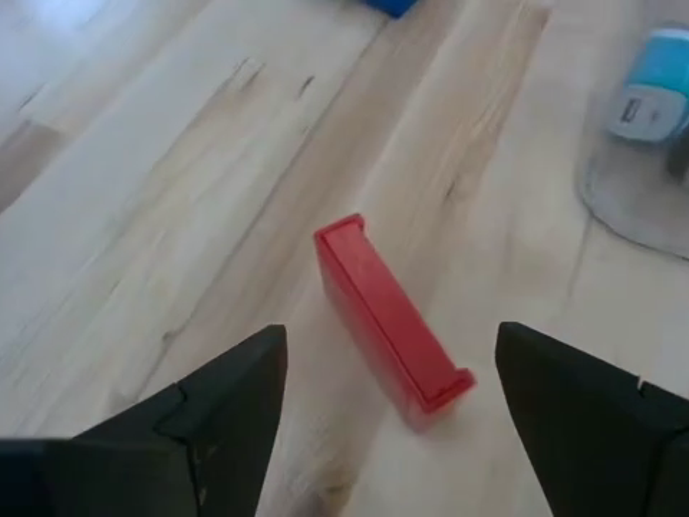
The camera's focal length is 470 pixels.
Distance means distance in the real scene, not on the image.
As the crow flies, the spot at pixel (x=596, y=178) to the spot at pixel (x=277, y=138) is 0.141 metres.
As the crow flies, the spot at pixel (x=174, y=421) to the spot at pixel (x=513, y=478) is 0.117 metres.
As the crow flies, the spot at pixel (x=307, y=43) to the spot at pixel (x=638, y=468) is 0.242 metres.
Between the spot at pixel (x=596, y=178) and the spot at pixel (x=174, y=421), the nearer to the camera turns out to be the spot at pixel (x=174, y=421).
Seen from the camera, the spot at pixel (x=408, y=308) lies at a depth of 0.133 metres.
